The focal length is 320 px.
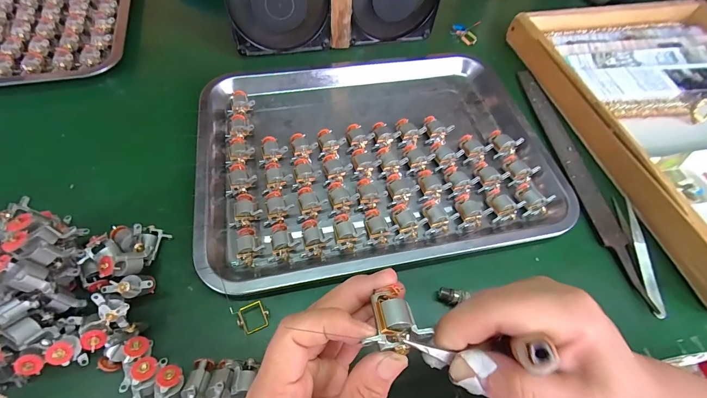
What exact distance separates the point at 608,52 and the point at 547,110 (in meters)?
0.130

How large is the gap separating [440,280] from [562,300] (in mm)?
135

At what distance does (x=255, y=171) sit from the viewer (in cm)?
33.0

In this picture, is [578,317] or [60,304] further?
[60,304]

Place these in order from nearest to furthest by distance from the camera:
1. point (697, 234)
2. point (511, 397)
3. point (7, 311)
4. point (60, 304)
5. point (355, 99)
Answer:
point (511, 397) → point (7, 311) → point (60, 304) → point (697, 234) → point (355, 99)

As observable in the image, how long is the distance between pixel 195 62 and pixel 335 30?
0.647 ft

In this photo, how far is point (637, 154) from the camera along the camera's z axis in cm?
31.6

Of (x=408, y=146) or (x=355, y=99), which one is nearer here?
(x=408, y=146)

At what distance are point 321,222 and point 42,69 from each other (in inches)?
15.22

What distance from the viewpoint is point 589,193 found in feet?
1.071

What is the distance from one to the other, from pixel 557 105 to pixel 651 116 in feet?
0.365

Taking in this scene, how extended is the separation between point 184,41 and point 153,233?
318mm

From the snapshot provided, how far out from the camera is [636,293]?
276 millimetres

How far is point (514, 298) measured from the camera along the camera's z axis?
146 millimetres

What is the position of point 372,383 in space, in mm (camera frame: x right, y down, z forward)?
(9, 85, 149)

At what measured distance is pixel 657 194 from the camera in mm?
299

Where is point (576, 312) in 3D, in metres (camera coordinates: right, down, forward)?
(0.099, 0.050, 0.142)

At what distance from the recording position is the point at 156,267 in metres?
0.272

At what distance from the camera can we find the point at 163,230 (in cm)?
28.5

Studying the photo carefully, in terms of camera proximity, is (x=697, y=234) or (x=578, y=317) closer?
(x=578, y=317)

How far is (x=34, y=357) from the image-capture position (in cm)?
20.6

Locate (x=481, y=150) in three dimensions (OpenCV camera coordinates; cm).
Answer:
(13.5, -5.1, 33.8)

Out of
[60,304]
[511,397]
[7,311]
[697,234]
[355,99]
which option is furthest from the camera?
[355,99]
